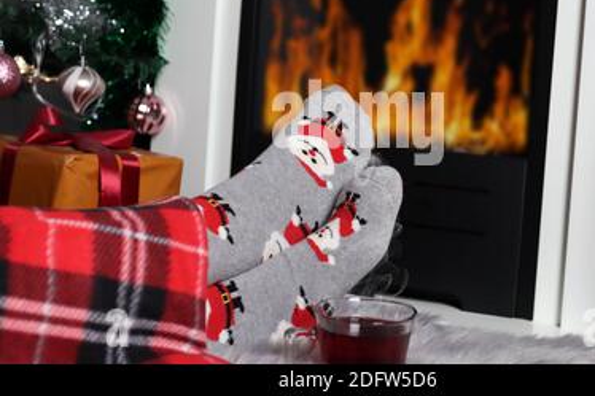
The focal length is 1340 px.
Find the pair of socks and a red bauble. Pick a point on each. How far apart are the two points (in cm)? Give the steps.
Pair of socks: at (298, 228), depth ≈ 150.0 cm
Red bauble: at (147, 113), depth ≈ 198.5 cm
Gap in the image plane ≈ 28.1 cm
Depth gap = 198.5 - 150.0 = 48.5 cm
Straight-line distance = √(gap in the image plane² + depth gap²) = √(28.1² + 48.5²) = 56.1 cm
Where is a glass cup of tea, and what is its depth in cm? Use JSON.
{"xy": [363, 330], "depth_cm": 108.8}
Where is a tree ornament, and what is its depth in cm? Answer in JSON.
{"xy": [81, 86], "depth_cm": 191.8}
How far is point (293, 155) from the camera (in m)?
1.52
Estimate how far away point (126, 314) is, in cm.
111.3
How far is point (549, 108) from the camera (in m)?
1.76
